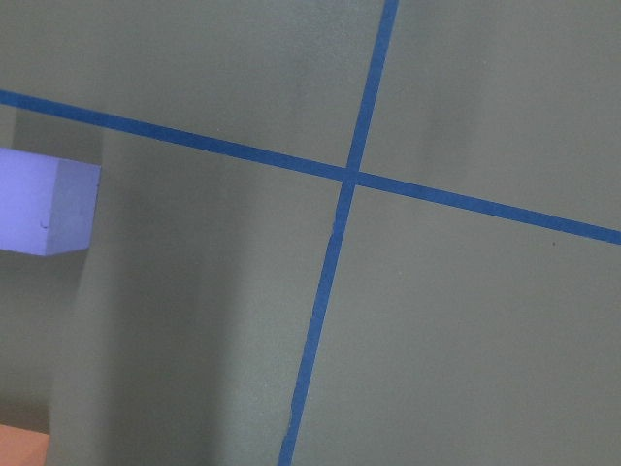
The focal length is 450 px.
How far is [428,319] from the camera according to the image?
344 millimetres

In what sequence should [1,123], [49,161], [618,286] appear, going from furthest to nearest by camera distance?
[618,286]
[1,123]
[49,161]

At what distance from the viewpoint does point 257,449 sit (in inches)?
13.58

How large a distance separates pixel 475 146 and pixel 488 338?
0.148 meters

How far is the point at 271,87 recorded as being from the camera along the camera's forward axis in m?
0.329

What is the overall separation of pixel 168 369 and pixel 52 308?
0.097m

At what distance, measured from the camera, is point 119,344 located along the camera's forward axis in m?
0.336

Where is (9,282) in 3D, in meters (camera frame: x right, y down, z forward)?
(-0.223, 0.038, 0.330)

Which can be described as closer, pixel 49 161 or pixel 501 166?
pixel 49 161

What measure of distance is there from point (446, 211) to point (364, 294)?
89 mm

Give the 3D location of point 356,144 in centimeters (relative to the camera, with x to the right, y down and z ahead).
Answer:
(3.4, -6.5, 33.4)

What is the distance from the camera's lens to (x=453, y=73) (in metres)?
0.333

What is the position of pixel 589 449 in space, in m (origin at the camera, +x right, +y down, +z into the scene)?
(0.223, 0.175, 0.356)

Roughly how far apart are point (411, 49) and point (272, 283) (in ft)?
0.665

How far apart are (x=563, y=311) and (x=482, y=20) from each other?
0.230m

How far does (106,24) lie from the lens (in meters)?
0.322

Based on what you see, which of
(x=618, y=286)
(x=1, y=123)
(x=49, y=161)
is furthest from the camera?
(x=618, y=286)

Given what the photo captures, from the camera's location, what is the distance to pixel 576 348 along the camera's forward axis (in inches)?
13.78

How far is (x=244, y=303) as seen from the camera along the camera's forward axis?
338 mm

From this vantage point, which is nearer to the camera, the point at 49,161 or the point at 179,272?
the point at 49,161

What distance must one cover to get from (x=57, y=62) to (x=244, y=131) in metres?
0.142

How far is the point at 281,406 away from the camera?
0.344m
